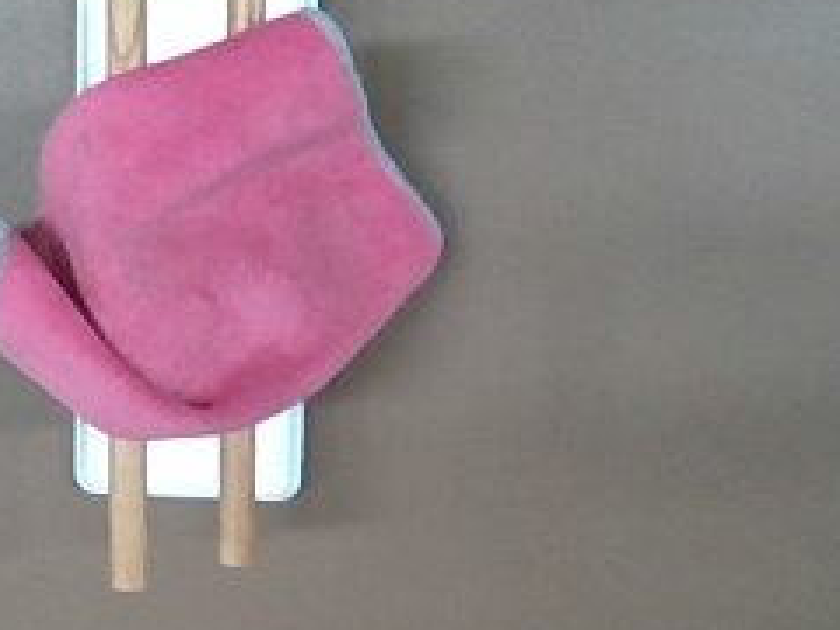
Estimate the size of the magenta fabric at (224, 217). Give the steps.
Physical size ≈ 16.3 cm
Endpoints: (47, 388), (358, 90)
Size in the image = √((358 − 47)² + (388 − 90)²) = 431 px
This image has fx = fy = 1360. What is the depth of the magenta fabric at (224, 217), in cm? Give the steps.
Depth = focal length × physical size ÷ size in the image = 1360 × 16.3 ÷ 431 = 51.4 cm
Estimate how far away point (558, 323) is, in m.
0.62
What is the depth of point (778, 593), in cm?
64.3
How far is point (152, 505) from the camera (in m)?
0.65
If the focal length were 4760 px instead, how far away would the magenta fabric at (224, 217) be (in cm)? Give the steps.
Depth = focal length × physical size ÷ size in the image = 4760 × 16.3 ÷ 431 = 180.0 cm
